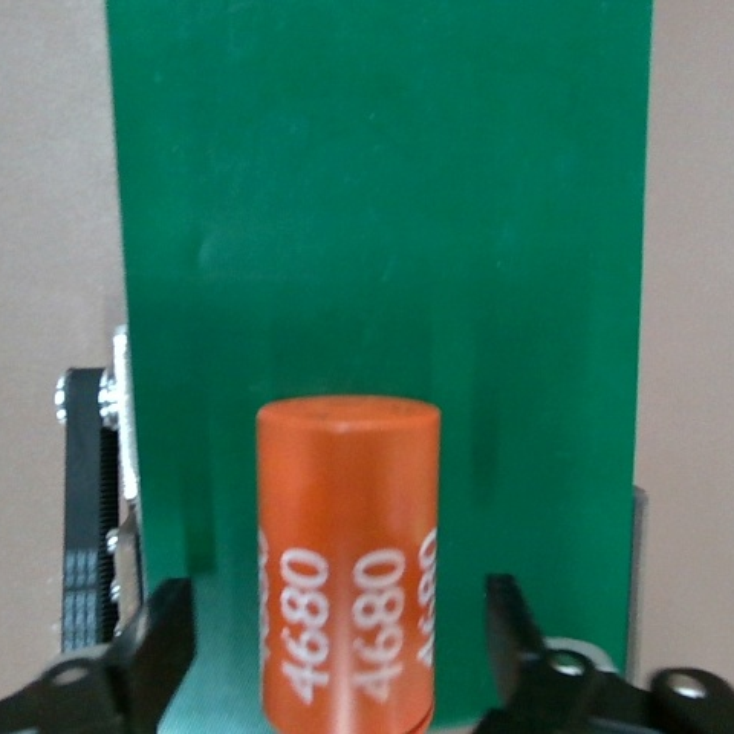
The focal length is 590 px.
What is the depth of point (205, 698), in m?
0.170
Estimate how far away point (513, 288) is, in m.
0.171
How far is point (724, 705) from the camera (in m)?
0.095
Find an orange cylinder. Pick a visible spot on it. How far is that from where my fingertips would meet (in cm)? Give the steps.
Where the fingertips would meet: at (342, 597), depth ≈ 16.4 cm
Orange cylinder: at (347, 551), depth ≈ 12.3 cm
Ahead = object depth − fingertip depth = 12.3 − 16.4 = -4.1 cm
Right of the fingertips ≈ 0.4 cm
Down from the fingertips ≈ -2.5 cm
Straight-line distance = √(ahead² + right² + down²) = √((-4.1)² + 0.4² + (-2.5)²) = 4.8 cm
